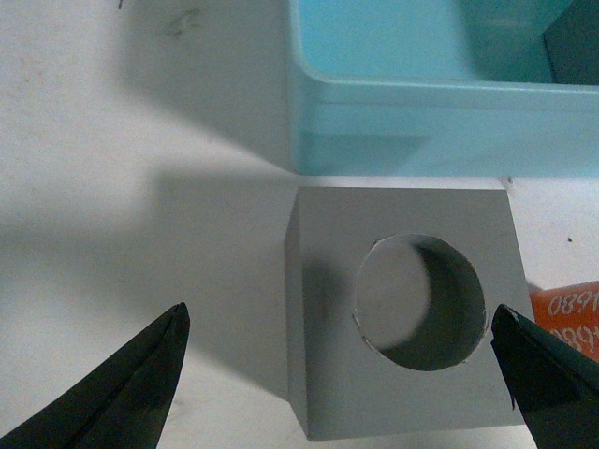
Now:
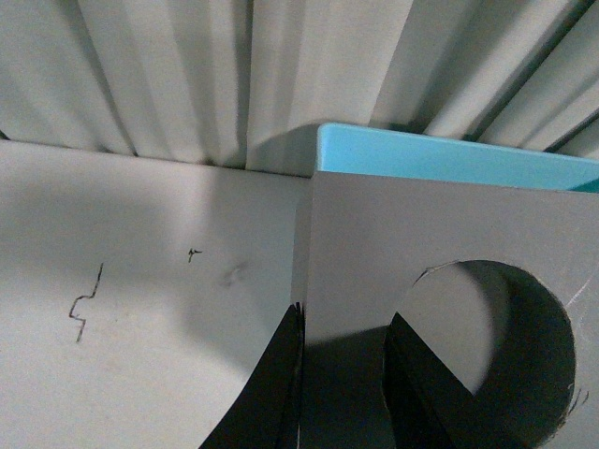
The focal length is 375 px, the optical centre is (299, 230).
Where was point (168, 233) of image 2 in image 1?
out of view
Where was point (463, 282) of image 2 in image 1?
moved
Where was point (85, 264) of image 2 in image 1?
out of view
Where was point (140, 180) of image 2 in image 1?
out of view
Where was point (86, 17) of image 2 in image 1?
out of view
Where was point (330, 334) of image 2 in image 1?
moved
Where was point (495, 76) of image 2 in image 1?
out of view
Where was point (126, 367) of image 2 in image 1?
[51, 133]
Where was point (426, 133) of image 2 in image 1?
out of view
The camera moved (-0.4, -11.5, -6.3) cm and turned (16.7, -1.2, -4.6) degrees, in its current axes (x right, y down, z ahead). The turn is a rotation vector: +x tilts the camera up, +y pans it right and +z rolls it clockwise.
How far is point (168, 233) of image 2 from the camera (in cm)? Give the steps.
Match in image 1: out of view, so can't triangulate
Depth ≈ 37.6 cm
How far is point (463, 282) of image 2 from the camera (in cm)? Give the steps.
Match in image 1: it moved, so can't triangulate
Depth ≈ 10.7 cm
